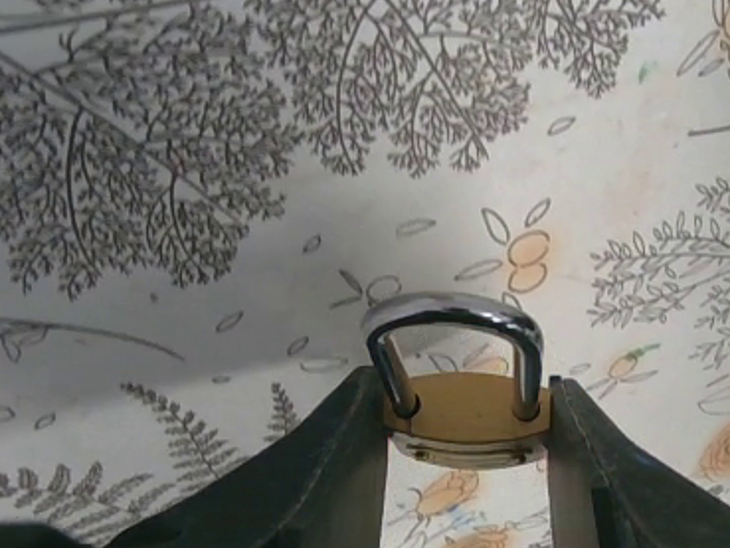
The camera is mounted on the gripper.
<question>Give me the width of the brass padlock at (457,420), please.
[A] 2.8 cm
[B] 4.2 cm</question>
<answer>[A]</answer>
<question>What's the camera's distance to the brass padlock at (457,420)?
[A] 4.1 cm
[B] 7.5 cm
[C] 13.9 cm</question>
<answer>[C]</answer>
<question>depth from camera for the thin shackle at (471,311)
[A] 23.4 cm
[B] 6.5 cm
[C] 12.3 cm</question>
<answer>[C]</answer>
